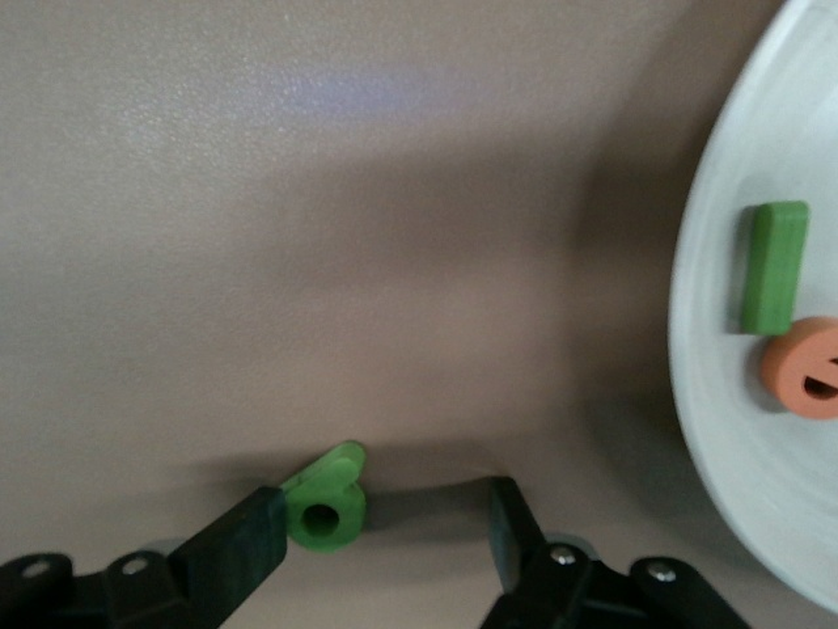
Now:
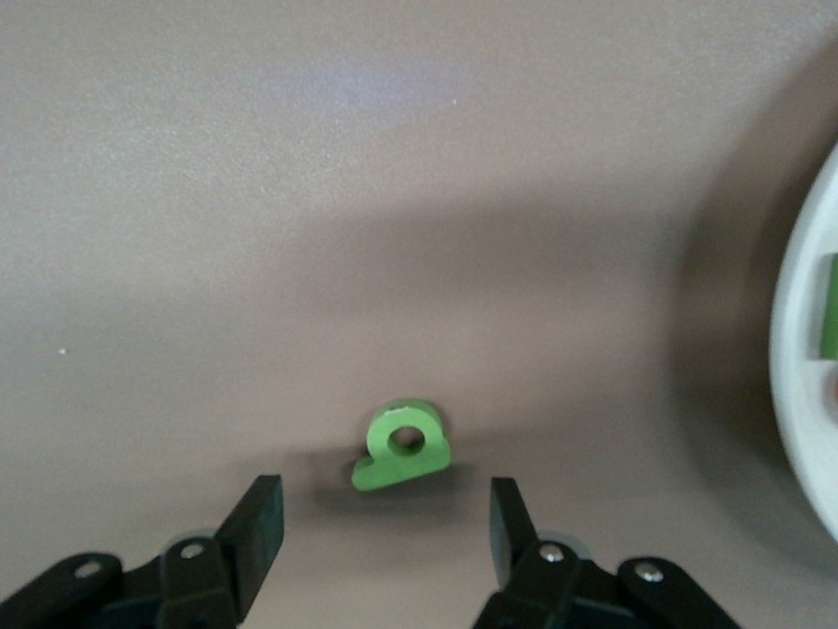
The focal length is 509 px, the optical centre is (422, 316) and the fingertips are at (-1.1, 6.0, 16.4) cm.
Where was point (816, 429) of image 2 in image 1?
[734, 413]
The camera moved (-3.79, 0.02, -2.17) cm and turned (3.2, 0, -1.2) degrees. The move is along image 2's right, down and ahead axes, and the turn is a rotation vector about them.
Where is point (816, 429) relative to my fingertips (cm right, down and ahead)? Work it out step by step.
In image 1: (734, 413)
Lens distortion: small
With the camera's turn undone = (734, 413) rotated by (-3.2, 0, 1.2) degrees = (736, 449)
Shift in x = 736 - 816 = -80 px
Pixels from centre = 736 - 422 = 314 px
Depth = (focal length * move right - pixels from centre * move ahead) / shift = (509 * (-3.79) - 314 * (-2.17)) / (-80) = (-1929.11 - (-681.38)) / (-80) = -1247.73 / (-80) = 15.6 cm
Right of the camera ~ 12.3 cm
Down from the camera ~ 3.5 cm
From the fingertips = (right, down, depth) - fingertips = (12.3, 3.5, 15.6) - (-1.1, 6.0, 16.4) = (13.4, -2.5, -0.8) cm
If I closed now, would that point be between the fingertips? no
